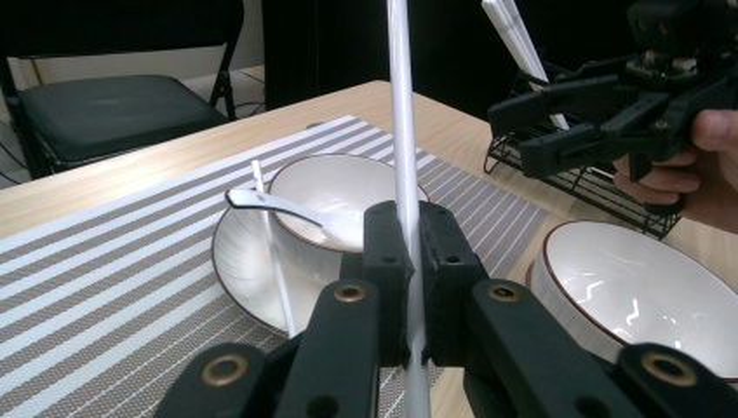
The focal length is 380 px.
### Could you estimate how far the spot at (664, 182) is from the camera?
0.25 meters.

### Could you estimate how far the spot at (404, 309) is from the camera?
0.08 meters.

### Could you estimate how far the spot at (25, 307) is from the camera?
0.24 meters.

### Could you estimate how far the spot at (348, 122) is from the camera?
0.53 meters.

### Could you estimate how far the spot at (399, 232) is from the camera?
0.09 meters.

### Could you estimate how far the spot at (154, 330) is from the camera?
0.24 meters.

